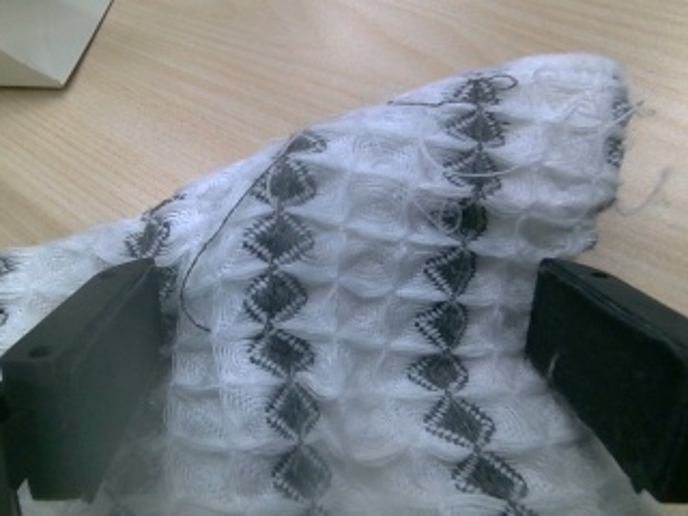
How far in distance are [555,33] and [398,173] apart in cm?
11.0

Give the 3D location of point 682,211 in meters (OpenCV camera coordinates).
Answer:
(0.085, -0.012, 0.126)

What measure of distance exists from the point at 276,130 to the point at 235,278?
0.218 ft

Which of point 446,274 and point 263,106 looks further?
point 263,106

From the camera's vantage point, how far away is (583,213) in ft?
0.316

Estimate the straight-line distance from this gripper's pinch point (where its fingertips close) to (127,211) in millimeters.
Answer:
63

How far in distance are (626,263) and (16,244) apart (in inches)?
6.18

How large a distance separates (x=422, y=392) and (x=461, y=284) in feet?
0.073

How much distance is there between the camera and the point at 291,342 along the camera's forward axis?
0.088 m

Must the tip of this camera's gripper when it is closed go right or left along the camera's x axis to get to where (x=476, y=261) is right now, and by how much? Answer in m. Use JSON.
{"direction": "right", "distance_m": 0.027}

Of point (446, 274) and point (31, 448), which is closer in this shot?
point (31, 448)

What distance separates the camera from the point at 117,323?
0.222ft

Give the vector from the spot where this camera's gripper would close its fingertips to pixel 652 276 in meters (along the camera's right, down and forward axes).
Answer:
(0.074, -0.002, 0.004)

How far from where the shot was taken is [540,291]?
85 mm

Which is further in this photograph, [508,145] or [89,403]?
[508,145]

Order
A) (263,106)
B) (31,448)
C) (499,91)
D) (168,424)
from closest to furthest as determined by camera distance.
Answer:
(31,448) → (168,424) → (499,91) → (263,106)

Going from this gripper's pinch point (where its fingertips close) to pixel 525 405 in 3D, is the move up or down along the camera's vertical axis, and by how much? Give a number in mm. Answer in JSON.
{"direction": "down", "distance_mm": 19}

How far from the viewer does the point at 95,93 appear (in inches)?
5.85

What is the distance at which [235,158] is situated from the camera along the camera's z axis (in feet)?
0.440

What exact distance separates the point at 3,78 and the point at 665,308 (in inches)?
7.44

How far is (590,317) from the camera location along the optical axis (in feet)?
0.249

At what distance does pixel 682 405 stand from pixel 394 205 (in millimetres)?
52

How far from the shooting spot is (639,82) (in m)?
0.149

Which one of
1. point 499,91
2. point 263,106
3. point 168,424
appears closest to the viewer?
point 168,424

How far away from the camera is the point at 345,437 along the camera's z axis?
87 mm

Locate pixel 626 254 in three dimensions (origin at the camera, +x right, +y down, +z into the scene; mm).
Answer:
(68, -1, 119)

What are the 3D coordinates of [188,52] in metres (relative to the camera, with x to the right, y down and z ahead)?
(-0.055, -0.072, 0.159)
